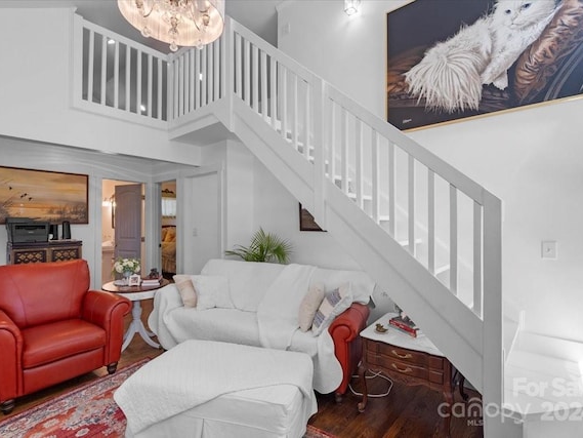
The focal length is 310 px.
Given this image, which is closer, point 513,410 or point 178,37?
point 513,410

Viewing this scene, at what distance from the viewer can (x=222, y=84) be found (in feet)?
10.9

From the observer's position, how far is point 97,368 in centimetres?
263

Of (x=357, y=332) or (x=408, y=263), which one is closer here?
(x=408, y=263)

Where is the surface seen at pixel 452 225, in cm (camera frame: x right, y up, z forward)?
(82, -3, 159)

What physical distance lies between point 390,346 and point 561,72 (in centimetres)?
216

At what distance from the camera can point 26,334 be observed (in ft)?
7.94

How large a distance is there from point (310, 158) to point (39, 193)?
162 inches

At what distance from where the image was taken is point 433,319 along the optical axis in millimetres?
1668

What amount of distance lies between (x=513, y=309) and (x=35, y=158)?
18.8 ft

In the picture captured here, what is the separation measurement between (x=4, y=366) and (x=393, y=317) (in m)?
2.79

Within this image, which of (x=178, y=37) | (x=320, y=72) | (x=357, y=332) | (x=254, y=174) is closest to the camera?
(x=178, y=37)

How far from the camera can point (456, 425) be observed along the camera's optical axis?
2.09 m

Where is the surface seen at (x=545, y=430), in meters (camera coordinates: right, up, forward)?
(1.21, -1.00, 1.50)

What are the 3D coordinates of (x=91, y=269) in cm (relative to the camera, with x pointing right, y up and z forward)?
(-306, -77, 480)

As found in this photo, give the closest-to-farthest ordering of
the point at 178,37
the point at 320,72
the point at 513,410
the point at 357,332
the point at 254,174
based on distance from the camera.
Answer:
1. the point at 513,410
2. the point at 178,37
3. the point at 357,332
4. the point at 320,72
5. the point at 254,174

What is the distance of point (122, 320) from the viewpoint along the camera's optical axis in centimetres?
271

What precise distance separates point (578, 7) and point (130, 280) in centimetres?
426

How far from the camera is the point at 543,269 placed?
2.16 m

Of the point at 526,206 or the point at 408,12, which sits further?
the point at 408,12

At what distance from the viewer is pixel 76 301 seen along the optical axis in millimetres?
2887

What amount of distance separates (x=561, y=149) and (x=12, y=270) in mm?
4296

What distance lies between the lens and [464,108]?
2.49 meters
